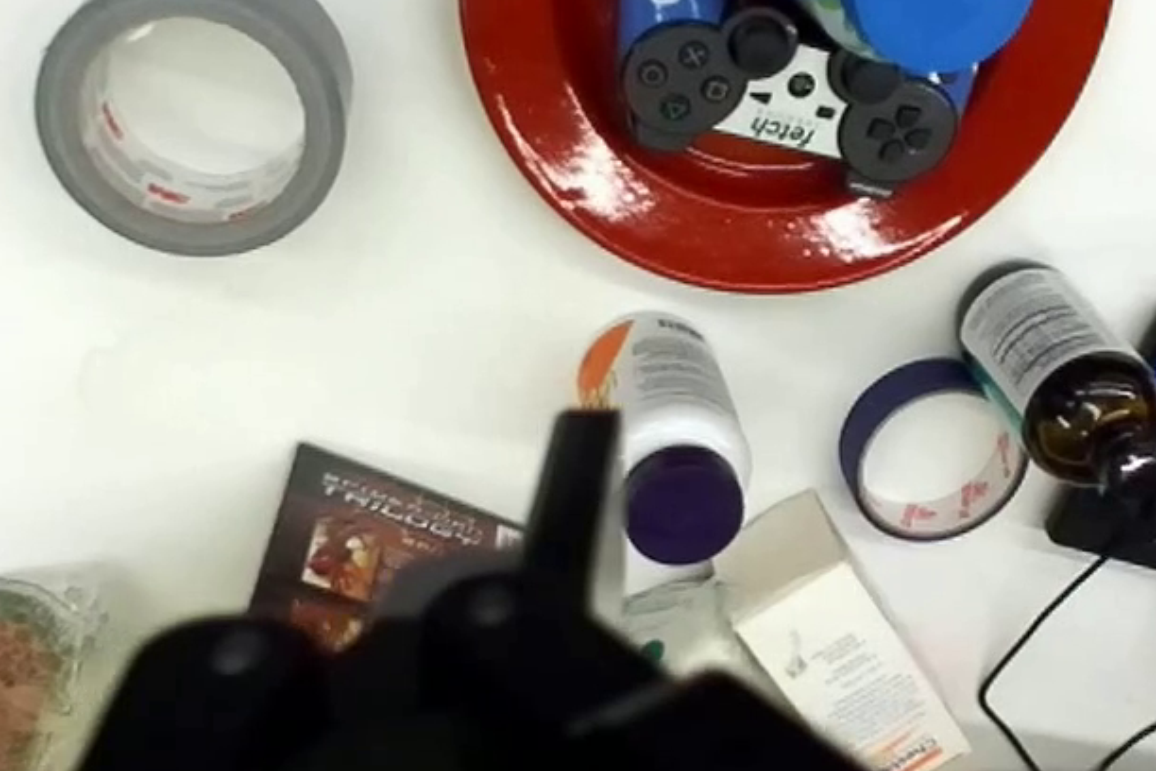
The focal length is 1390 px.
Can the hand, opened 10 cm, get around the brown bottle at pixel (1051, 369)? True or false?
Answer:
True
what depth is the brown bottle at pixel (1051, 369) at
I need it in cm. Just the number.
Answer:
55.7
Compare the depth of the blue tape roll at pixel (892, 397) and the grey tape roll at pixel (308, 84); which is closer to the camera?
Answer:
grey tape roll
